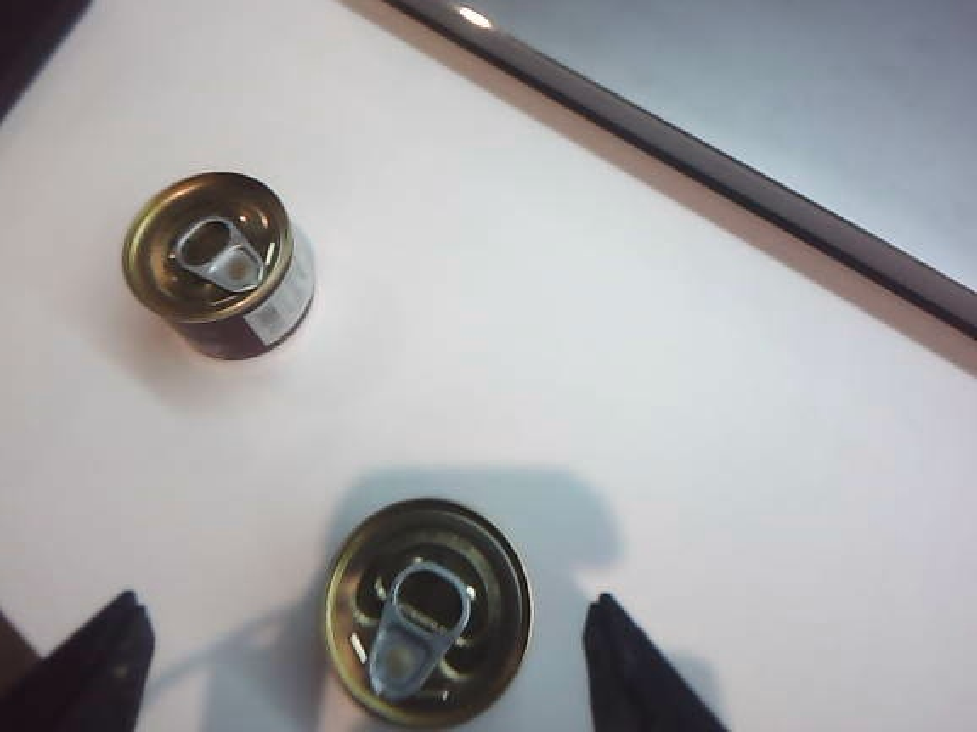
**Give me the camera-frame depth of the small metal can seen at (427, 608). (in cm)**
19.8 centimetres

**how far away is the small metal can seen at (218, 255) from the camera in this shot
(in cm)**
24.7 centimetres

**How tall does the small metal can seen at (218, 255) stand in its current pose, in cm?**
3.7 centimetres

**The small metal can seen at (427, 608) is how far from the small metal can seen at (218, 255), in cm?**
12.6 centimetres

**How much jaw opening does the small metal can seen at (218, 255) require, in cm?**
6.3 centimetres

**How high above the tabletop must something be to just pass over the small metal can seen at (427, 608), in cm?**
3.7 centimetres

